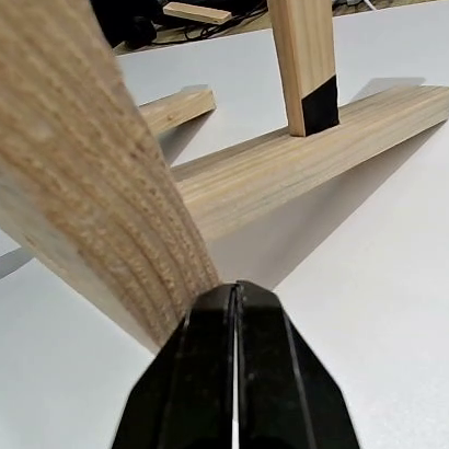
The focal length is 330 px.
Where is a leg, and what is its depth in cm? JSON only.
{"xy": [311, 162], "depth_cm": 15.6}
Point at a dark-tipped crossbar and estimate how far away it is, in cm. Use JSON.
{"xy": [302, 54], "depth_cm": 14.5}
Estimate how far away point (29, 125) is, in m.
0.061
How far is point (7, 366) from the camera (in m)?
0.224
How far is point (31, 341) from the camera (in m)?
0.230
